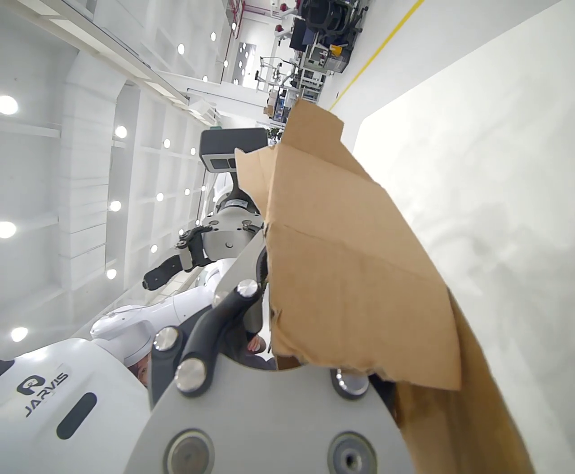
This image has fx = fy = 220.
Answer this for the image: point column 408, row 206 closer to the camera than point column 53, row 126? True or false? Answer: True
How far is point column 153, row 131 from where the picture was taken (metres)? Answer: 5.09
the camera and point column 151, row 278 more than 0.08 m apart? True or false? Answer: True
Camera-to-point column 200, row 24 range (metres)? Answer: 5.17
Need depth of point column 340, row 60 from the camera. Answer in metres. Answer: 3.15
Let me know the depth of point column 55, row 312. Answer in metres. Answer: 3.61
